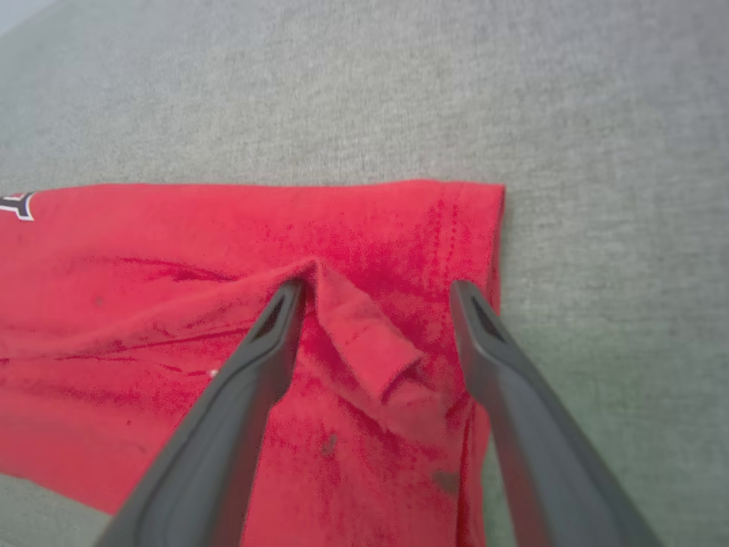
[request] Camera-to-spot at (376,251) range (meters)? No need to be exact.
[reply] 0.12
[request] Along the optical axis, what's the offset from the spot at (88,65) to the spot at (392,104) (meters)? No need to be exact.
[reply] -0.11
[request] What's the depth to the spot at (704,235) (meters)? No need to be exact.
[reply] 0.10
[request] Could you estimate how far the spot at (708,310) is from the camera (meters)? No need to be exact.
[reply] 0.09
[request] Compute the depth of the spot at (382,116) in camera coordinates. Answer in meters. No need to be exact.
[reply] 0.14
